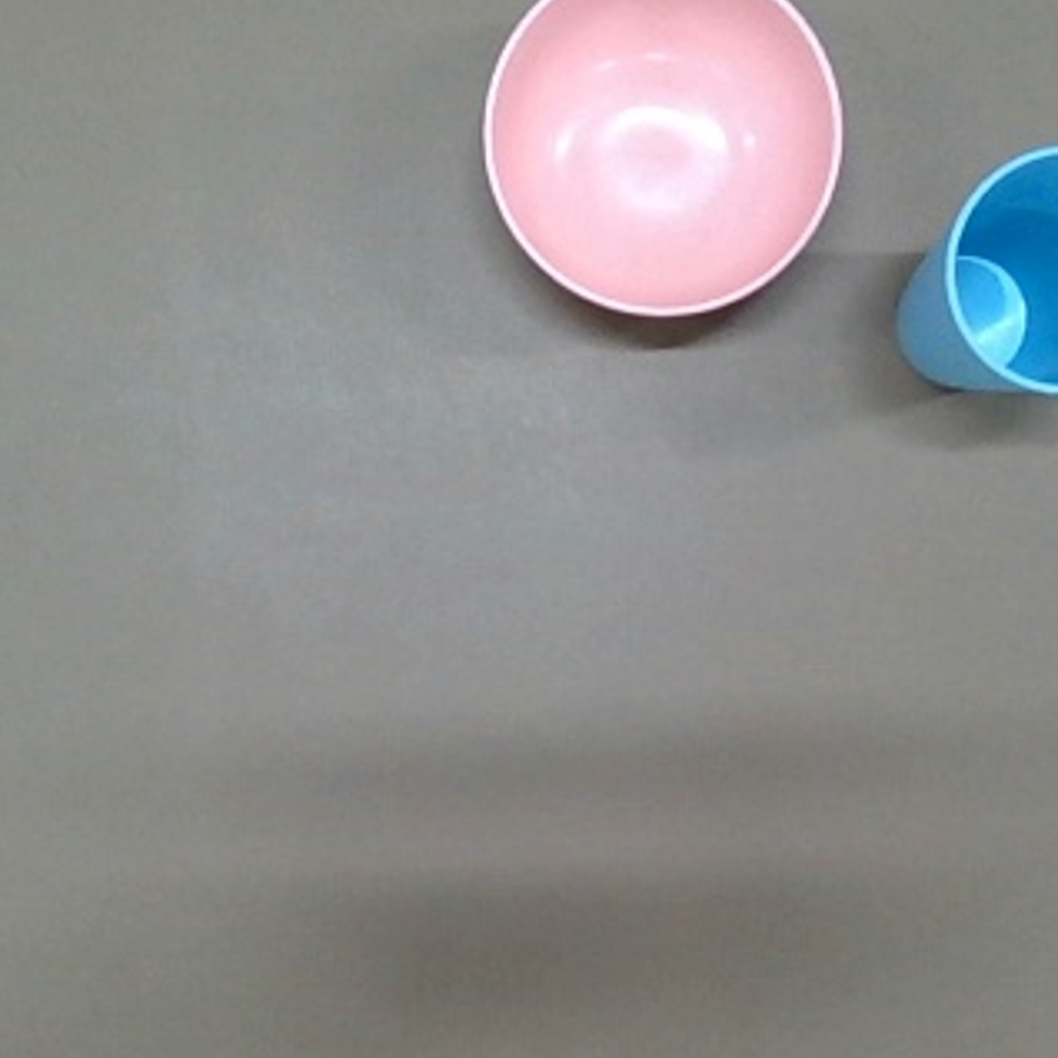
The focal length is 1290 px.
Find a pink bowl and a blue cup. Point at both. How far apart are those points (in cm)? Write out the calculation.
Pink bowl: pixel (663, 124), depth ≈ 52.2 cm
Blue cup: pixel (1049, 291), depth ≈ 51.3 cm
Offset across the image ≈ 16.9 cm
Depth offset = 52.2 - 51.3 = 0.9 cm
Straight-line distance = sqrt(offset across the image^2 + depth offset^2) = sqrt(16.9^2 + 0.9^2) = 16.9 cm
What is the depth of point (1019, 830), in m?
0.55
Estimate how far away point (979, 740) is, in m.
0.55
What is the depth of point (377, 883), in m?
0.56
